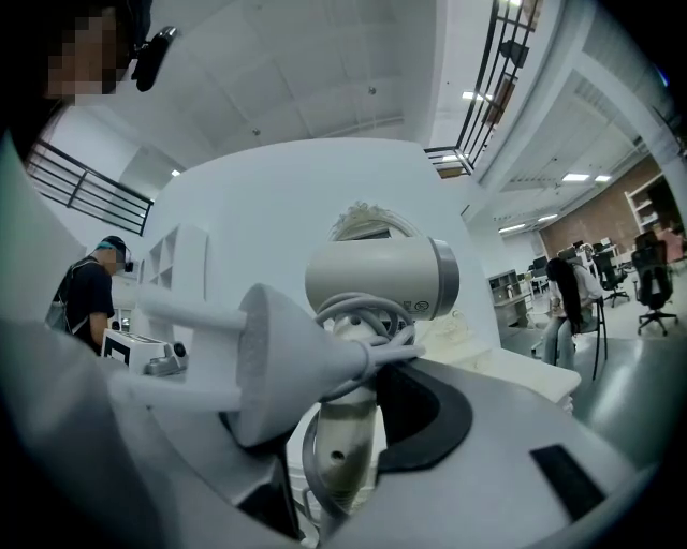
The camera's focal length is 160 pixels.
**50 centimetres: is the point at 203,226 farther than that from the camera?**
Yes

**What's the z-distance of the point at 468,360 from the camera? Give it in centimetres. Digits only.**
45.5

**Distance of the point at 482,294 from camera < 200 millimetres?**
No

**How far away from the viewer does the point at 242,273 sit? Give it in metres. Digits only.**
0.913

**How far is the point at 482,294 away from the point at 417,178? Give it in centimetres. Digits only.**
67.9

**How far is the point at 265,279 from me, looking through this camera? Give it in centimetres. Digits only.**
86.5

